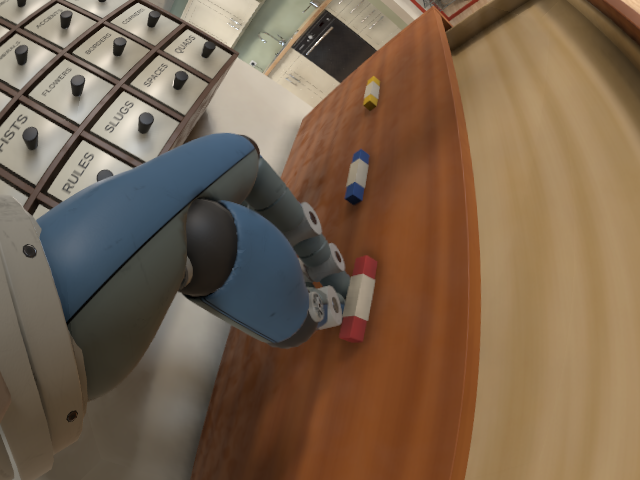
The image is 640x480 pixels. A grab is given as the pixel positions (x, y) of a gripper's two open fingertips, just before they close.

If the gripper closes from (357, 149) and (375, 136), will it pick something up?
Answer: No

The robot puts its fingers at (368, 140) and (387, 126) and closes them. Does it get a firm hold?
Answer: No

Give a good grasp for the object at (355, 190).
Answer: [[354, 208], [366, 149]]

